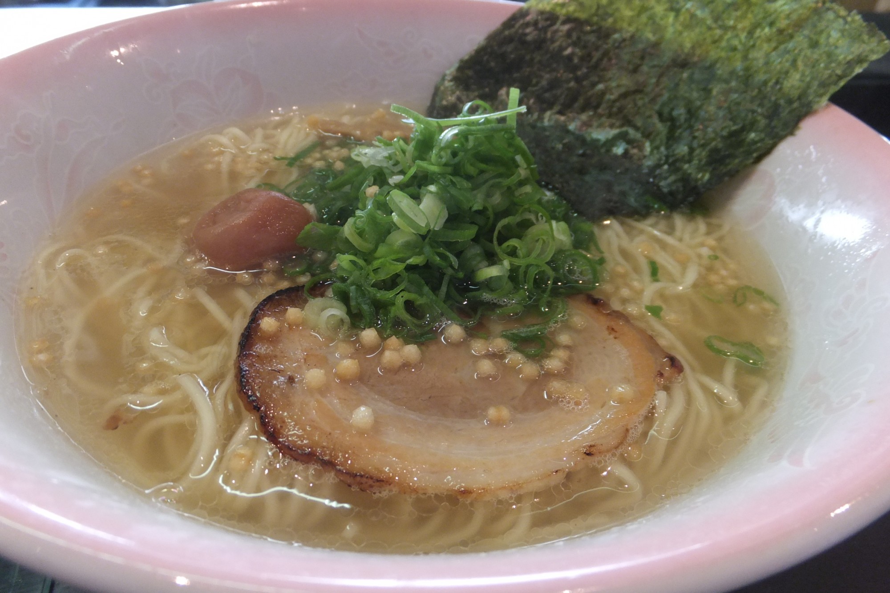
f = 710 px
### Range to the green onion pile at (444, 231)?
0.156 m.

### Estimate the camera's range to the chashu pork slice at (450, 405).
The camera is 0.144 m from the chashu pork slice at (450, 405).

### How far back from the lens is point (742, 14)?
It's roughly 0.184 m from the lens.

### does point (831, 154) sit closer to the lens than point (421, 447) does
No.

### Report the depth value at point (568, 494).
0.134 m.

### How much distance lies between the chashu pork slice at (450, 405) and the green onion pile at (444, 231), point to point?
Roughly 0.039 m in a straight line.

